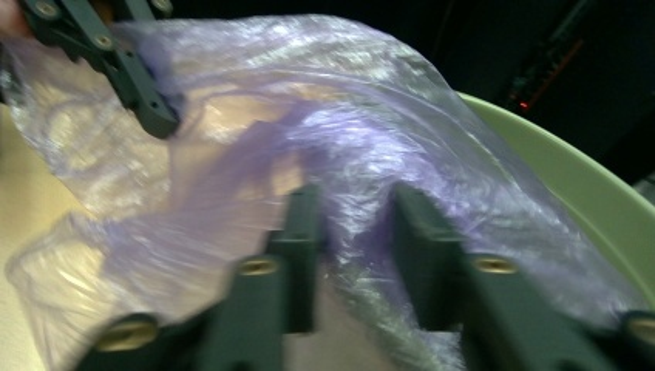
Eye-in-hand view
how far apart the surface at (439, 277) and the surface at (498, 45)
1.59 m
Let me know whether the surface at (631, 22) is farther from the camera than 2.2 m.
No
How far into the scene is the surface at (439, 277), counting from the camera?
0.07 m
